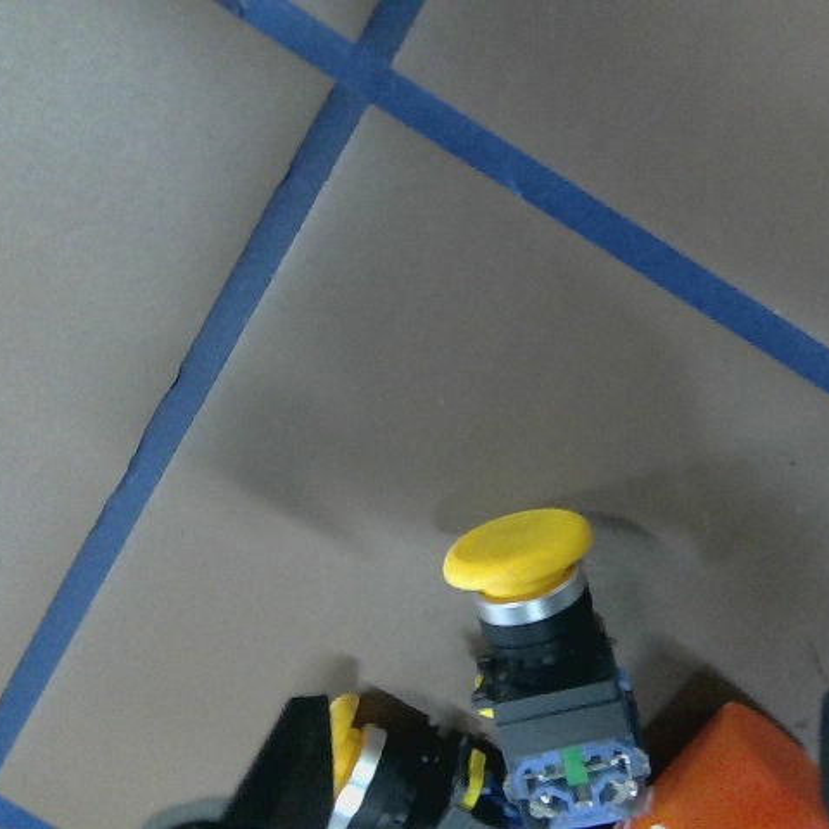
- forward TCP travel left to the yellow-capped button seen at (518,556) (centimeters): 3.6
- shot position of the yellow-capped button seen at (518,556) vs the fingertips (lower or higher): higher
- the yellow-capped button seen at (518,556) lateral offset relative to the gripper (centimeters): 1.2 left
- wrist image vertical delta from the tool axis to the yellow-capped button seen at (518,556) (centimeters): 2.0 up
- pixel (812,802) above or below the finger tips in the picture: below
